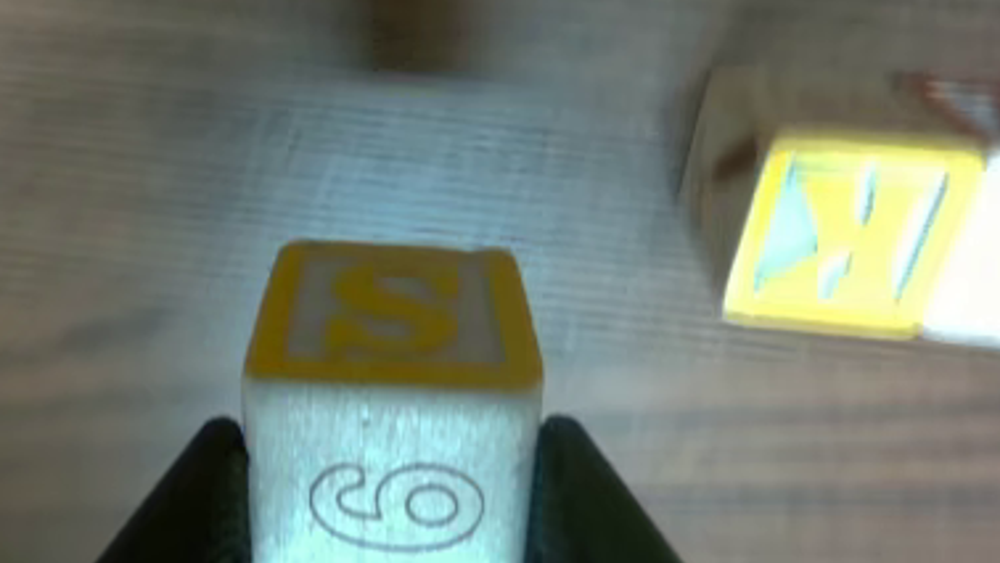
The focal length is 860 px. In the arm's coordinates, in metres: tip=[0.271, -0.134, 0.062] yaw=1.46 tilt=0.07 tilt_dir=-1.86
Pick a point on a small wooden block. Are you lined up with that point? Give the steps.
Small wooden block: pixel (395, 397)
Where the gripper would land: (368, 467)
Error right in the image ≈ 0.002 m
Error up in the image ≈ 0.015 m
Image right, in the arm's axes = (cos(yaw), sin(yaw)) = (cos(1.46), sin(1.46)) = (0.111, 0.994)
Image up, in the arm's axes = (-sin(yaw), cos(yaw)) = (-0.994, 0.111)
Move = error right × image right + error up × image up = 0.002 × (0.111, 0.994) + 0.015 × (-0.994, 0.111) = (-0.015, 0.004) m
New position = tip + move = (0.271, -0.134) + (-0.015, 0.004) = (0.256, -0.130) m
Length of the move = √((-0.015)² + 0.004²) = 0.016 m
Lined up (within 0.02 m)? 0.016 < 0.02, so yes
